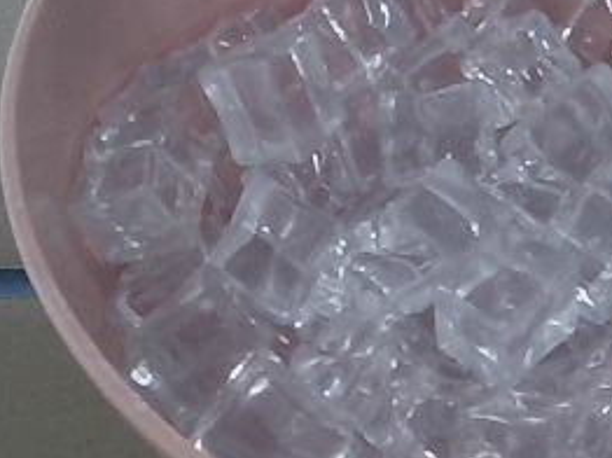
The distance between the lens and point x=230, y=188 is 9.9 inches.
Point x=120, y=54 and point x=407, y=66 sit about 2.8 inches from each other.
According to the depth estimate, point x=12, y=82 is 9.0 inches from the camera.
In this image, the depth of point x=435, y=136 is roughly 10.5 inches.
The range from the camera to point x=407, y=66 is 10.8 inches.
